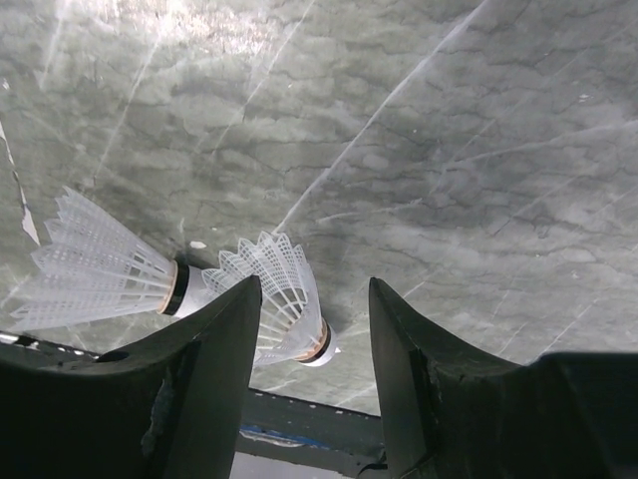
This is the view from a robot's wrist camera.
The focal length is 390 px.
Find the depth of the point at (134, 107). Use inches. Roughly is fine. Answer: 6 inches
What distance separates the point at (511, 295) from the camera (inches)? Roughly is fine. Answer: 8 inches
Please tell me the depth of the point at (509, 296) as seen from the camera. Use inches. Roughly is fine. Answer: 8 inches
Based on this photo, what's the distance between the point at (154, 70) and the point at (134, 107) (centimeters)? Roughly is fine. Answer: 2 centimeters
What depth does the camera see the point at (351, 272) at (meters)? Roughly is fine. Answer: 0.20 meters
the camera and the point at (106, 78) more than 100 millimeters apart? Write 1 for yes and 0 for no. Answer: 1
